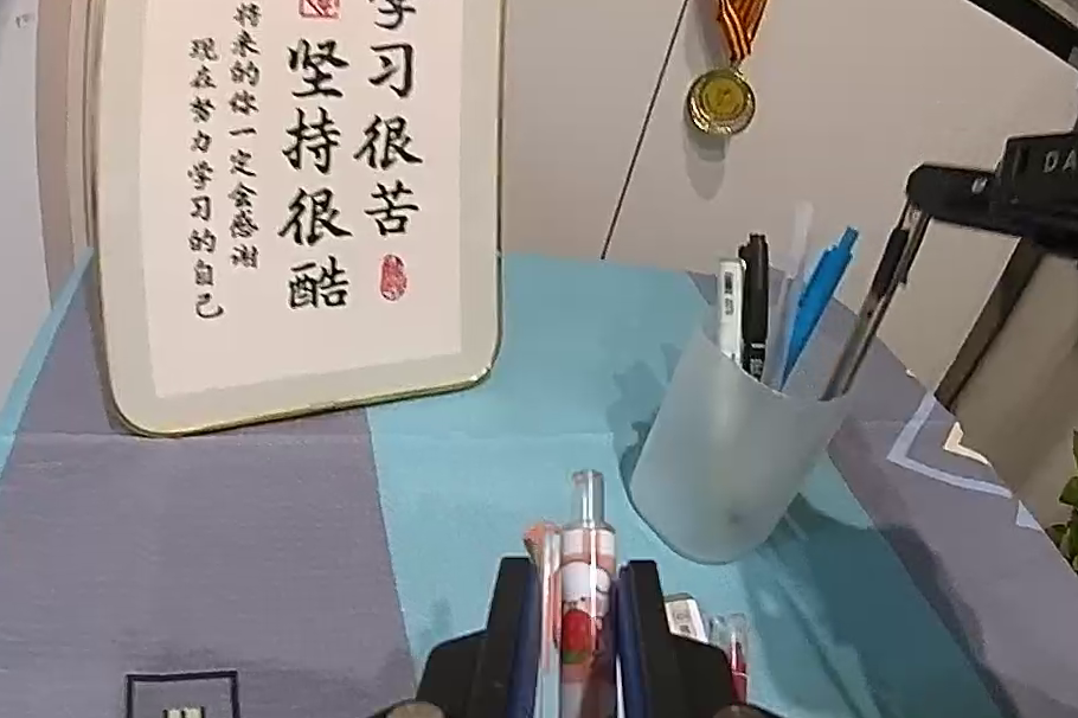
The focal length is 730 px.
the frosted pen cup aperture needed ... 6.9 cm
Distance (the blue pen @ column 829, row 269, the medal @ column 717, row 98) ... 38.5 cm
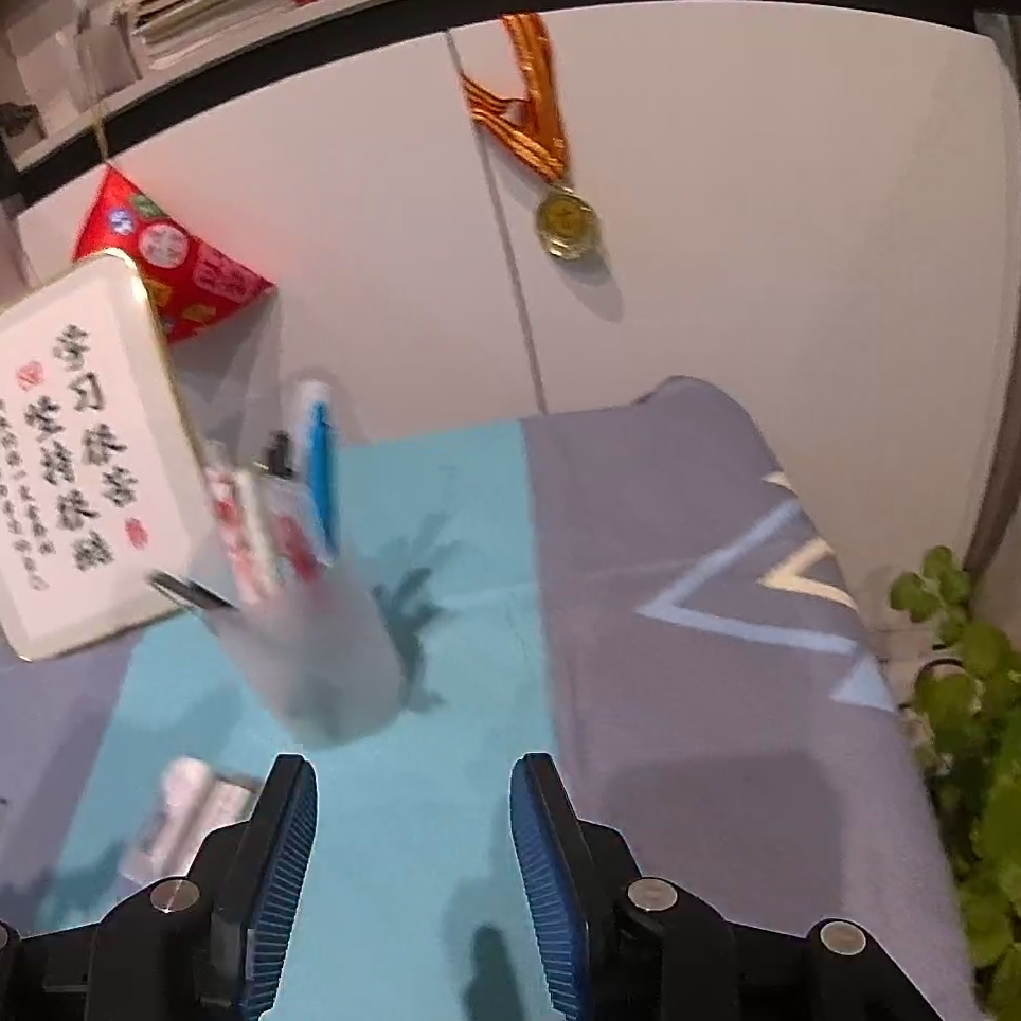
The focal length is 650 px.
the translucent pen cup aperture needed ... 6.5 cm
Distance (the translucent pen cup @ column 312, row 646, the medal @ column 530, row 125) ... 46.7 cm
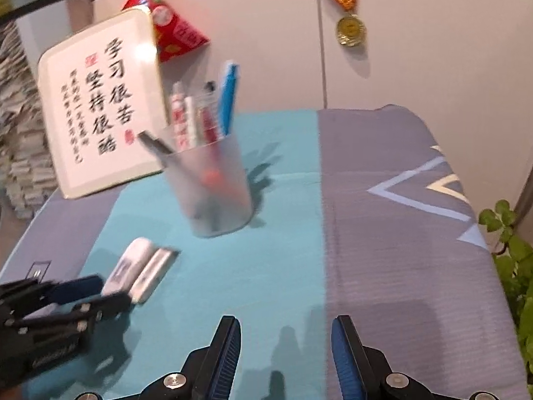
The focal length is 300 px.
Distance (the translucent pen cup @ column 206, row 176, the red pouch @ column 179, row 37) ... 44.3 cm
